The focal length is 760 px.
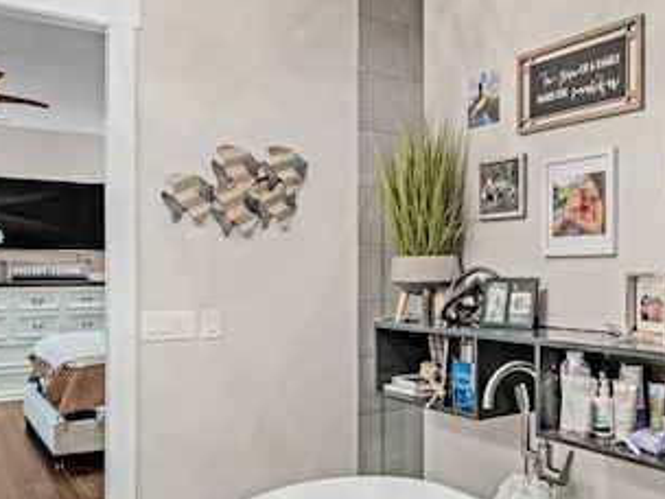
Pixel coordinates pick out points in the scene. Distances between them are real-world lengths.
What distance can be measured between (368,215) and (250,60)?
89 centimetres

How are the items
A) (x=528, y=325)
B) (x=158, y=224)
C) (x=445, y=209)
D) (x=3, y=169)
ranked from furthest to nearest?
1. (x=3, y=169)
2. (x=158, y=224)
3. (x=445, y=209)
4. (x=528, y=325)

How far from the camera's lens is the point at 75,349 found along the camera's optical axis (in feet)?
18.0

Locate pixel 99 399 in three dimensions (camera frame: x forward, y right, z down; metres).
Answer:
(5.14, -1.41, 0.94)

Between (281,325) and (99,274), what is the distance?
5.43 meters

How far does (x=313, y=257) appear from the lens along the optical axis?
143 inches

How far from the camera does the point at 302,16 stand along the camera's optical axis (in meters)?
3.63

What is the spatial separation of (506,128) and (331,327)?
58.3 inches

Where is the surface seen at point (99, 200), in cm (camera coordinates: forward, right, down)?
(855, -234, -51)

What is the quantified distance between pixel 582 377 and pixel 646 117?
75 centimetres

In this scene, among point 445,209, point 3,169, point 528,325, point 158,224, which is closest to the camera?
point 528,325

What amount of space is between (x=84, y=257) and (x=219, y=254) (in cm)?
545

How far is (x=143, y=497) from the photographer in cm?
328

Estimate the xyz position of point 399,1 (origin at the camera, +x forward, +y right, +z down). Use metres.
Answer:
(3.89, 0.35, -1.26)

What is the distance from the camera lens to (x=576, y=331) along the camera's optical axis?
223cm

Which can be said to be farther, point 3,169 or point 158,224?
point 3,169

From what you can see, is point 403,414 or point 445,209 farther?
point 403,414

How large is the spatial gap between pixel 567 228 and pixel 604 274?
20 cm

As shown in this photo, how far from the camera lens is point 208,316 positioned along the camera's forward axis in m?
3.41

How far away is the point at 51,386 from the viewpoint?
17.1 ft

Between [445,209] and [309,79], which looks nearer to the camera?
[445,209]

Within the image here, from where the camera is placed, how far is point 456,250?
281 cm

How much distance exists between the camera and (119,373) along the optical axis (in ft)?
10.6
